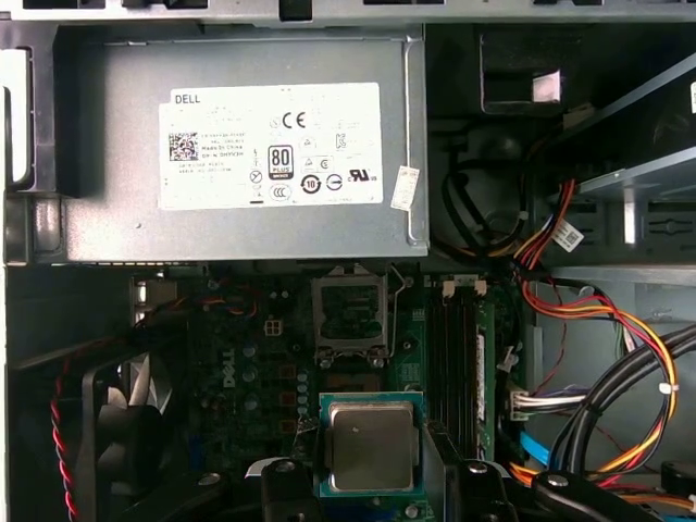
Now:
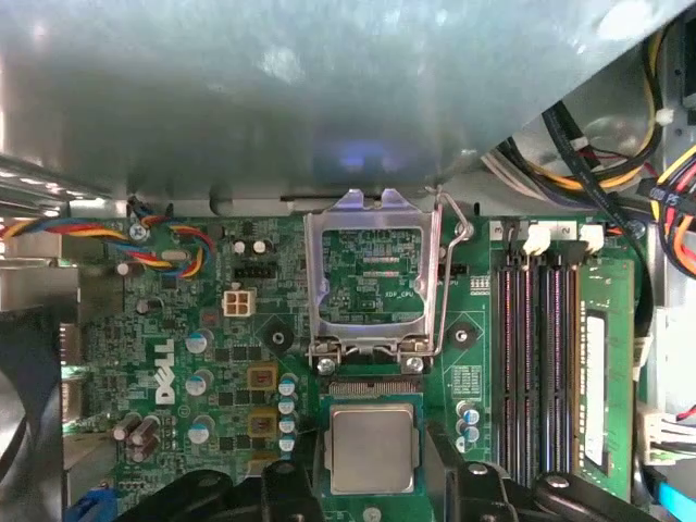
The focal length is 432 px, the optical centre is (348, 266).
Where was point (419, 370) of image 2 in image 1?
[381, 366]
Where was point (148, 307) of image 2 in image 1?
[219, 329]
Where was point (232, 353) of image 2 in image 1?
[269, 357]
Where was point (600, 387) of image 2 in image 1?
[483, 376]
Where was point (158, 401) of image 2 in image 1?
[224, 386]
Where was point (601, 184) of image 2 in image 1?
[489, 254]
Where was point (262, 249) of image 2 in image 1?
[287, 296]
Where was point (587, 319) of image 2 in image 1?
[478, 335]
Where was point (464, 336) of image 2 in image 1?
[409, 345]
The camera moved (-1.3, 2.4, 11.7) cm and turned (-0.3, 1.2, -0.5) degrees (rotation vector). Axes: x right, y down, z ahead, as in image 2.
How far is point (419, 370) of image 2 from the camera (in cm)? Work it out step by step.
Match in image 1: (381, 366)
Lens distortion: small
Without the rotation = (381, 366) rotated by (0.3, -1.2, 0.5) degrees = (371, 364)
Parallax in x = 371 − 419 = -48 px
Pixels from centre = 371 − 348 = 23 px
Depth = (focal length × move right − pixels from centre × move ahead) / parallax = (432 × (-1.3) − 23 × 11.7) / (-48) = (-561.6 − 269.1) / (-48) = -830.7 / (-48) = 17.3 cm
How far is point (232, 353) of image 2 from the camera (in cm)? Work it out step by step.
Match in image 1: (269, 357)
Lens distortion: small
Without the rotation = (269, 357) rotated by (0.3, -1.2, 0.5) degrees = (259, 354)
Parallax in x = 259 − 232 = 27 px
Pixels from centre = 259 − 348 = -89 px
Depth = (focal length × move right − pixels from centre × move ahead) / parallax = (432 × (-1.3) − (-89) × 11.7) / 27 = (-561.6 − (-1041.3)) / 27 = 479.7 / 27 = 17.8 cm
